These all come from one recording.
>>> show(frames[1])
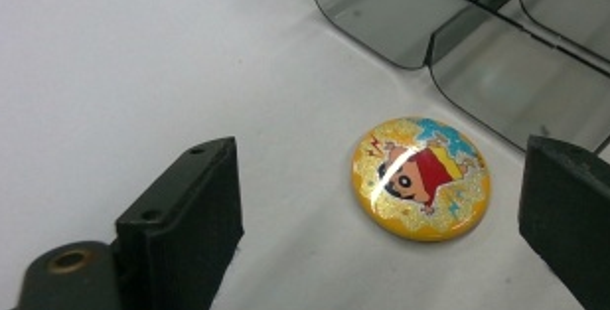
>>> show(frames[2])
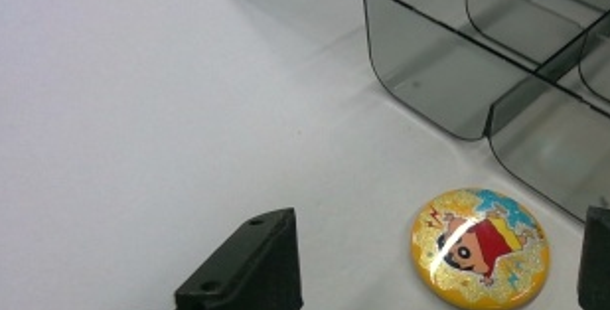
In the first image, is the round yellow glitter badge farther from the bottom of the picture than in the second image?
yes

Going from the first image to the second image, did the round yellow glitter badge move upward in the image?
no

